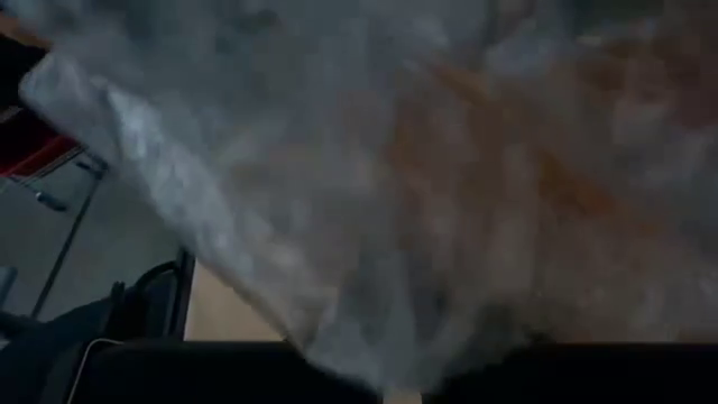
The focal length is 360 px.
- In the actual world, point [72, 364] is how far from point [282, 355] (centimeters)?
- Approximately 21.4 cm.
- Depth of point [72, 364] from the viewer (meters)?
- Estimated at 0.182 m.
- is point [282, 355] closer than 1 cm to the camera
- no
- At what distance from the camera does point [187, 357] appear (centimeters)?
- The depth is 3.4 cm.
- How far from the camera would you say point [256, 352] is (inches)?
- Looks like 1.3 in.
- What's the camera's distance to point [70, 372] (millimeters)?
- Its depth is about 180 mm.
